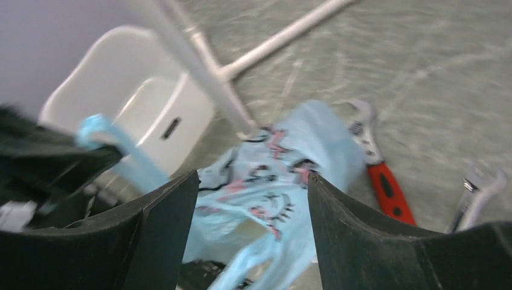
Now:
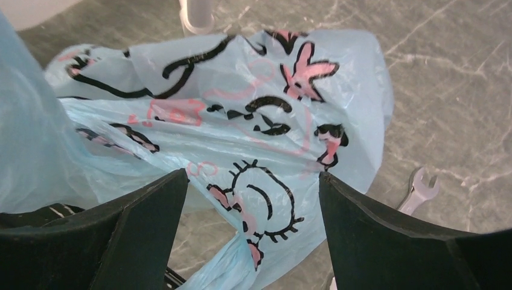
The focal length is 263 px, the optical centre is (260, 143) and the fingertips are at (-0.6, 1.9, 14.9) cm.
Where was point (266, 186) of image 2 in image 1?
[276, 203]
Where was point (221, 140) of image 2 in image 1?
[253, 192]
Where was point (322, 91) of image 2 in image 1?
[284, 146]
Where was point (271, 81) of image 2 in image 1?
[258, 157]
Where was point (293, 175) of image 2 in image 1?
[287, 192]
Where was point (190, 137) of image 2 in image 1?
[242, 196]
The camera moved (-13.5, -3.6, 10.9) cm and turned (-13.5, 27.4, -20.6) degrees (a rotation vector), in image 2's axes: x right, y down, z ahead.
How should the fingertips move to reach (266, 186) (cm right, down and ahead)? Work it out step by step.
Same point in image 1: (276, 203)
Lens distortion: small
Without the rotation = (276, 203) rotated by (13.5, -27.4, 20.6) degrees = (134, 121)
Disparity in x = 134 - 266 = -132 px
Pixels from centre = 134 - 260 = -126 px
Depth = (focal length · move right - pixels from centre · move ahead) / disparity = (263 · (-13.5) - (-126) · 10.9) / (-132) = (-3550.5 - (-1373.4)) / (-132) = -2177.1 / (-132) = 16.5 cm
Right of the camera = (x - centre x) · depth / focal length = (266 - 260) · 16.5 / 263 = 0.4 cm
Down from the camera = (y - centre y) · depth / focal length = (186 - 143) · 16.5 / 263 = 2.7 cm
From the fingertips = (right, down, depth) - fingertips = (0.4, 2.7, 16.5) - (-0.6, 1.9, 14.9) = (1.0, 0.8, 1.6) cm
Is that point where the fingertips would close? maybe
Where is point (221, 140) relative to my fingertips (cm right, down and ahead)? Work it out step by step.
Same point in image 1: (253, 192)
Lens distortion: small
Without the rotation = (253, 192) rotated by (13.5, -27.4, 20.6) degrees = (110, 101)
Disparity in x = 110 - 221 = -111 px
Pixels from centre = 110 - 260 = -150 px
Depth = (focal length · move right - pixels from centre · move ahead) / disparity = (263 · (-13.5) - (-150) · 10.9) / (-111) = (-3550.5 - (-1635)) / (-111) = -1915.5 / (-111) = 17.3 cm
Right of the camera = (x - centre x) · depth / focal length = (221 - 260) · 17.3 / 263 = -2.6 cm
Down from the camera = (y - centre y) · depth / focal length = (140 - 143) · 17.3 / 263 = -0.2 cm
From the fingertips = (right, down, depth) - fingertips = (-2.6, -0.2, 17.3) - (-0.6, 1.9, 14.9) = (-2.0, -2.1, 2.4) cm
Is that point where the fingertips would close? no
